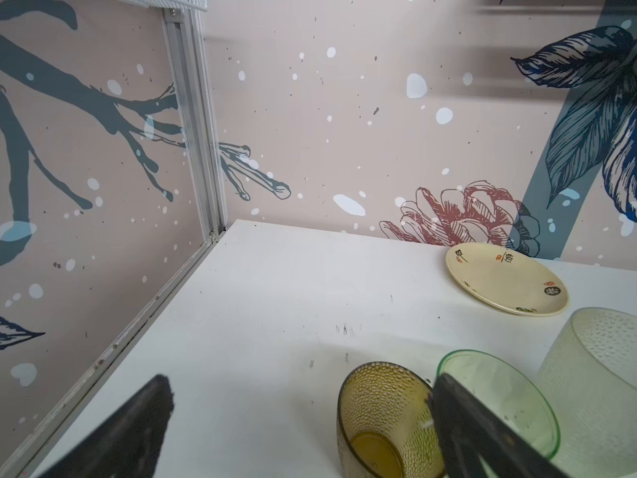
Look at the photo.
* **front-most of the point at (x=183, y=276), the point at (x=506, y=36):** point at (x=506, y=36)
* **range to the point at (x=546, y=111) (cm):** 40.4
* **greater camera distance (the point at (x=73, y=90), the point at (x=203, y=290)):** point at (x=203, y=290)
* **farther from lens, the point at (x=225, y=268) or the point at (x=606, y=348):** point at (x=225, y=268)
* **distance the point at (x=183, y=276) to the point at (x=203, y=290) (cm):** 12.8
